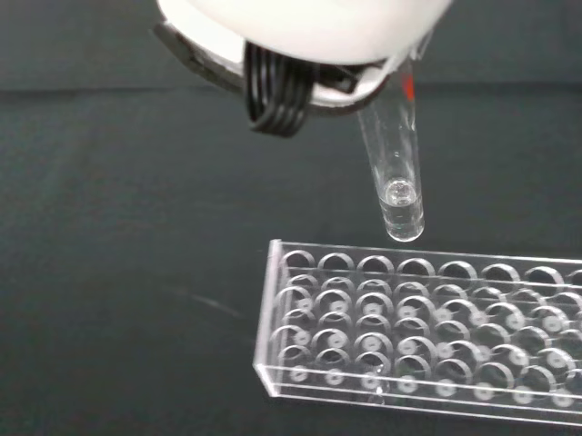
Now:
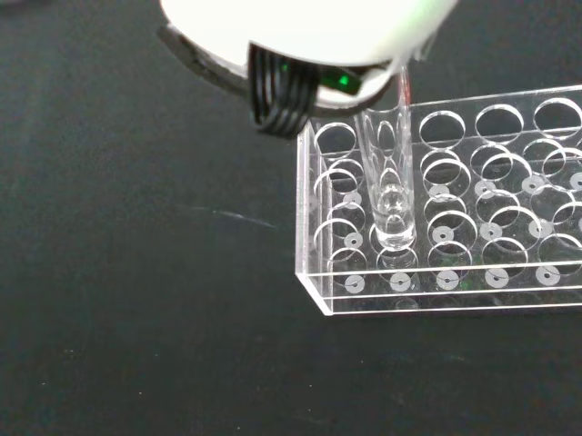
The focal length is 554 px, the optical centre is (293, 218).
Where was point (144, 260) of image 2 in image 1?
[128, 328]
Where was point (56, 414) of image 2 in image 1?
out of view
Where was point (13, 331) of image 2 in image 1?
[5, 374]
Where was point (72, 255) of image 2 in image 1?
[67, 315]
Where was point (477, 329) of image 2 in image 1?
[388, 426]
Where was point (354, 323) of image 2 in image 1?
[292, 408]
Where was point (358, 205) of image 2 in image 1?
[309, 311]
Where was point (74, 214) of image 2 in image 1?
[74, 280]
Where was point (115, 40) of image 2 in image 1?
[133, 137]
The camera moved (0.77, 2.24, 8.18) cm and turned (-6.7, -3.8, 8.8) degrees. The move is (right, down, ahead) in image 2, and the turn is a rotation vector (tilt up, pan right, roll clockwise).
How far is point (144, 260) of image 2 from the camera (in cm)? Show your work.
Match in image 1: (128, 328)
Lens distortion: small
Without the rotation = (128, 328) rotated by (6.7, 3.8, -8.8) degrees = (183, 281)
Disparity in x = 183 - 144 = 39 px
Pixels from centre = 183 - 293 = -110 px
Depth = (focal length × move right - pixels from centre × move ahead) / disparity = (554 × 0.77 - (-110) × 8.18) / 39 = (426.58 - (-899.8)) / 39 = 1326.38 / 39 = 34.0 cm
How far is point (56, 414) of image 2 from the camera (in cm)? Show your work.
Match in image 1: out of view, so can't triangulate
Estimated depth ≈ 31.2 cm
